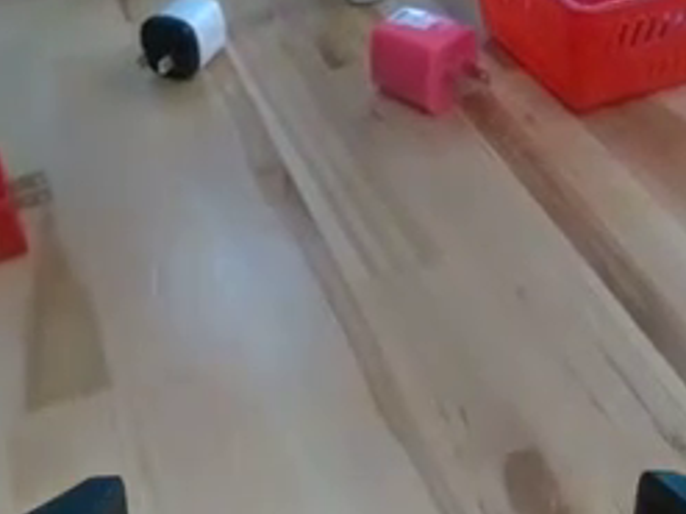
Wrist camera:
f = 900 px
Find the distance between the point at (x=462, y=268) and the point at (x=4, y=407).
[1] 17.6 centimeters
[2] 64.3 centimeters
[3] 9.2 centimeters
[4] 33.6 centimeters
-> [1] 17.6 centimeters
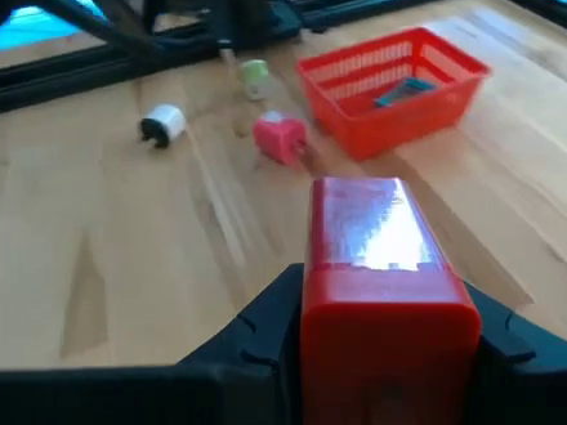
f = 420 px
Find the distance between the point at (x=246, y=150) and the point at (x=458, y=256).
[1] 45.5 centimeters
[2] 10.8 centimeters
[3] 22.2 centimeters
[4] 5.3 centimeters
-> [3] 22.2 centimeters
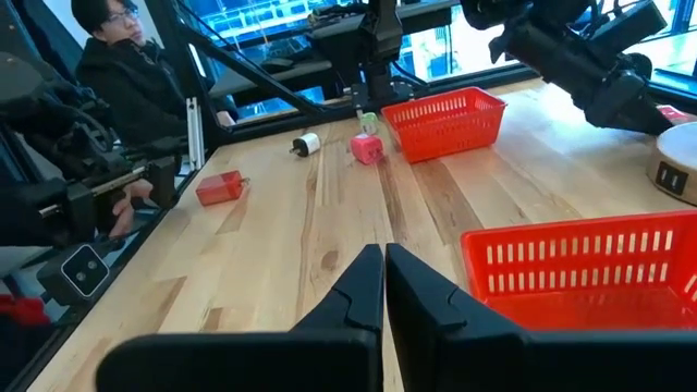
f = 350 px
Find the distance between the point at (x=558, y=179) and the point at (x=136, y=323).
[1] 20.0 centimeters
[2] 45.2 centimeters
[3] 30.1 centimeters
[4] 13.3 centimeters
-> [2] 45.2 centimeters
